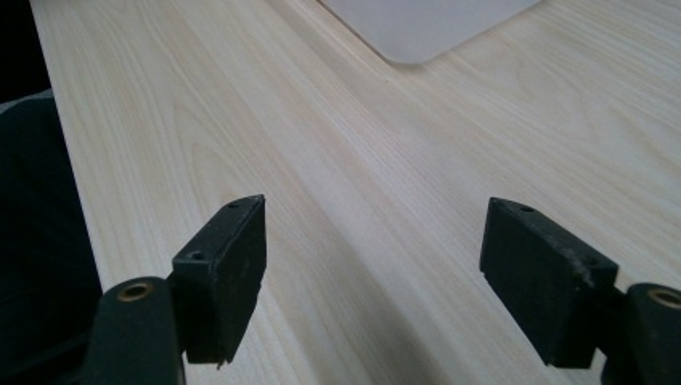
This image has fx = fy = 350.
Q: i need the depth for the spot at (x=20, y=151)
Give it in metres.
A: 0.275
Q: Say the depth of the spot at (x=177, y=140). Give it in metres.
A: 0.206
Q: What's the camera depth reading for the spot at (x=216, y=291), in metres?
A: 0.066
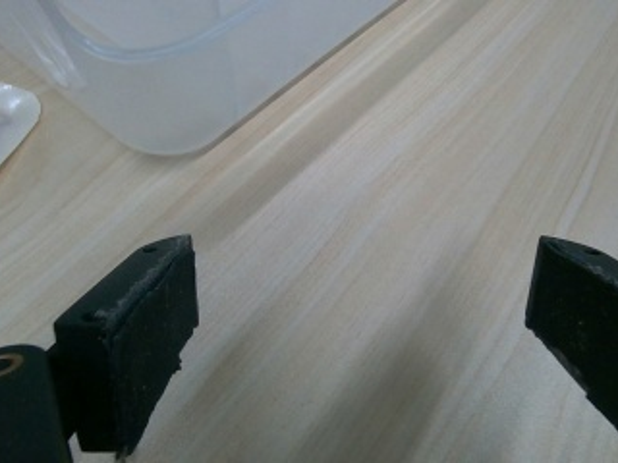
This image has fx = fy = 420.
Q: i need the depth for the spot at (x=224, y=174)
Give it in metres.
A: 0.150
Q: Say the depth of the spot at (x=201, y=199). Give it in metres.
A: 0.145
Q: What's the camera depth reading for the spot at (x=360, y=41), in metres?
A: 0.188
